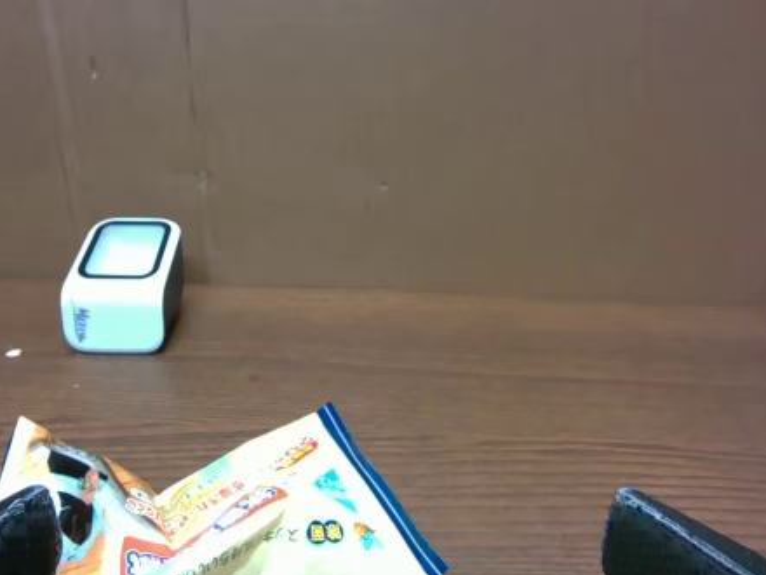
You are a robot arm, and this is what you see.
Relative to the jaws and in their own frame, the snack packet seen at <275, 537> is 25 millimetres left, 139 millimetres down and 128 millimetres forward.
